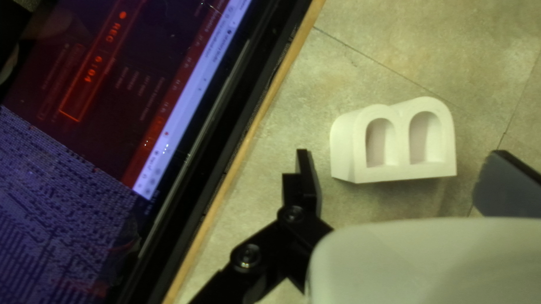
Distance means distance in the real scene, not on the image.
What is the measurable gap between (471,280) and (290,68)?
17.0 cm

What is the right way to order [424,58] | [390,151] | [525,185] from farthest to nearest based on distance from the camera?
[424,58] > [390,151] > [525,185]

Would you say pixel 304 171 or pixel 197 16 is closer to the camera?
pixel 304 171

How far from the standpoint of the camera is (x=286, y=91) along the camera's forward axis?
20.8cm

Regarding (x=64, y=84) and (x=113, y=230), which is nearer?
(x=113, y=230)

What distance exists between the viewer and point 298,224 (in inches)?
4.04

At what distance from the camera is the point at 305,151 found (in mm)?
142

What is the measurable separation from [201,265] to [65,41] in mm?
203

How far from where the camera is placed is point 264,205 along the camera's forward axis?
0.674ft

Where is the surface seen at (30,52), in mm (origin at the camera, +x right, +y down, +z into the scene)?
(-196, -82, 246)

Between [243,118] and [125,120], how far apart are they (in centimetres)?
7.9

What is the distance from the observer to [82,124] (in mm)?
215

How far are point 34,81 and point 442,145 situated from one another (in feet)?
0.992

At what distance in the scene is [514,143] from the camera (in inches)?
9.19

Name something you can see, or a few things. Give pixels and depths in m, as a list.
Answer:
- white two-hollowed block [349, 146]: 0.177 m
- screen [112, 84]: 0.213 m

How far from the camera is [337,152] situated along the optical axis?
198 millimetres

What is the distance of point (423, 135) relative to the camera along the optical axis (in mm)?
194

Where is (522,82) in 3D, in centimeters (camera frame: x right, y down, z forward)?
(19.6, -5.4, 23.5)
